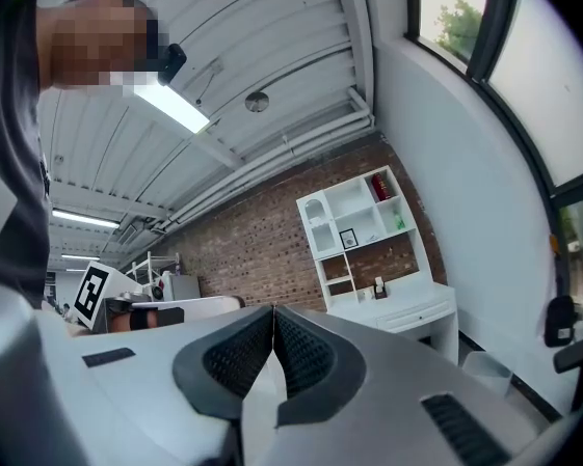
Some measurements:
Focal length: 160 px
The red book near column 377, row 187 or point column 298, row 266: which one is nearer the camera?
the red book near column 377, row 187
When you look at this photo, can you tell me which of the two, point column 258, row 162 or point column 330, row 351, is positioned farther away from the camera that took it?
That's point column 258, row 162.
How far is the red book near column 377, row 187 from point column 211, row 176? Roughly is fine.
About 2.3 meters.
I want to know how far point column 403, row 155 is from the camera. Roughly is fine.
Approximately 1.5 meters.
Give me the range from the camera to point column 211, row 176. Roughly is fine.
2.3 meters from the camera.
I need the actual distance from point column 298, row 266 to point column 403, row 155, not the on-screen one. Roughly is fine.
Somewhere around 1.8 meters.
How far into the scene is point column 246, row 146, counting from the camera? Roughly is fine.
About 1.9 meters from the camera.
